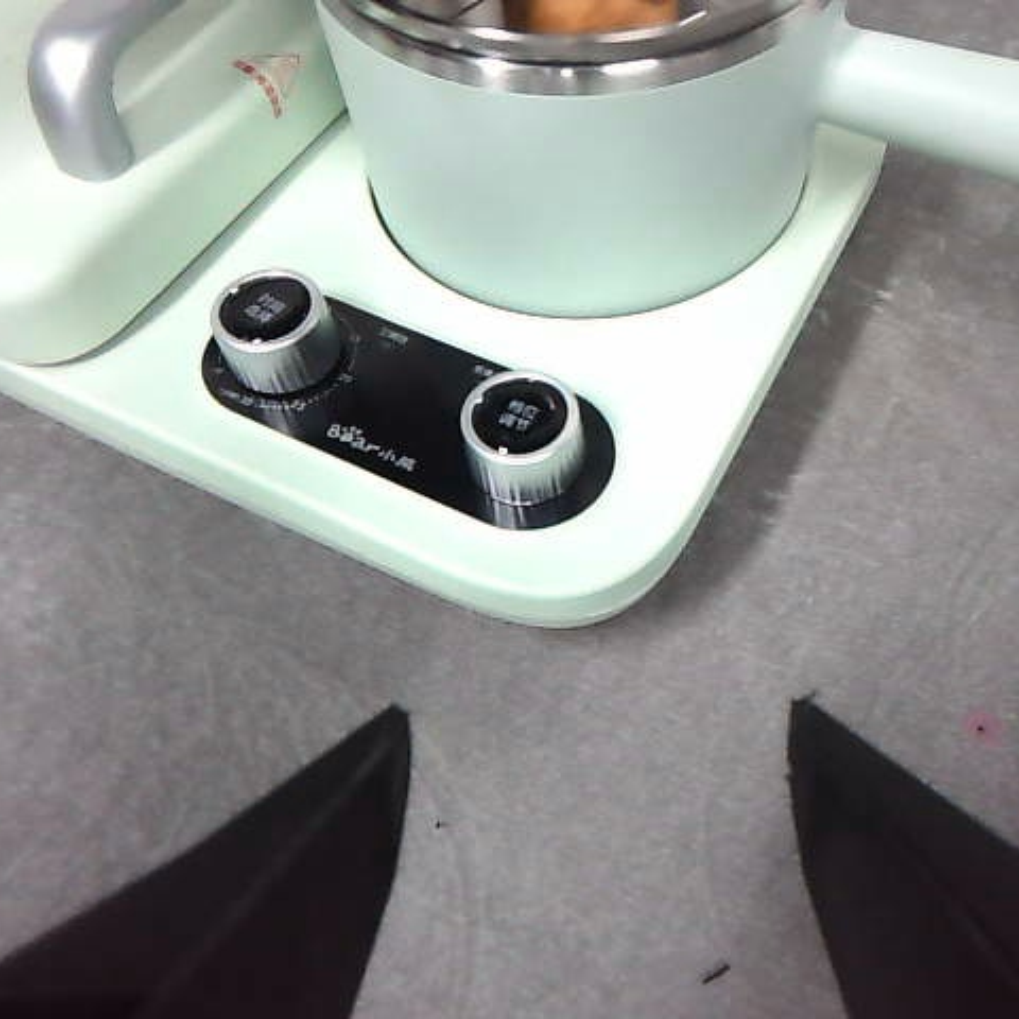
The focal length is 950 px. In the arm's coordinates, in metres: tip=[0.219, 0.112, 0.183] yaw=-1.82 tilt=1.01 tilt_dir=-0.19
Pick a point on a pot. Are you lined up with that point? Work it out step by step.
Pot: pixel (561, 175)
Spot straight below the gripper: (646, 982)
Offset right in the picture ≈ -0.014 m
Offset up in the picture ≈ 0.178 m
Picture right, in the arm's axes = (cos(yaw), sin(yaw)) = (cos(-1.82), sin(-1.82)) = (-0.247, -0.969)
Picture up, in the arm's axes = (-sin(yaw), cos(yaw)) = (0.969, -0.247)
Move = offset right * picture right + offset up * picture up = -0.014 * (-0.247, -0.969) + 0.178 * (0.969, -0.247) = (0.176, -0.030) m
Target = tip + move = (0.219, 0.112) + (0.176, -0.030) = (0.395, 0.082) m
Length of the move = sqrt(0.176^2 + (-0.030)^2) = 0.179 m
Lined up (within 0.02 m)? 0.179 >= 0.02, so no
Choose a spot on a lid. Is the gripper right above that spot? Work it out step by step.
Lid: pixel (461, 41)
Spot straight below the gripper: (646, 982)
Offset right in the picture ≈ -0.036 m
Offset up in the picture ≈ 0.185 m
Picture right, in the arm's axes = (cos(yaw), sin(yaw)) = (cos(-1.82), sin(-1.82)) = (-0.247, -0.969)
Picture up, in the arm's axes = (-sin(yaw), cos(yaw)) = (0.969, -0.247)
Move = offset right * picture right + offset up * picture up = -0.036 * (-0.247, -0.969) + 0.185 * (0.969, -0.247) = (0.188, -0.011) m
Target = tip + move = (0.219, 0.112) + (0.188, -0.011) = (0.407, 0.101) m
Length of the move = sqrt(0.188^2 + (-0.011)^2) = 0.188 m
Lined up (within 0.02 m)? 0.188 >= 0.02, so no
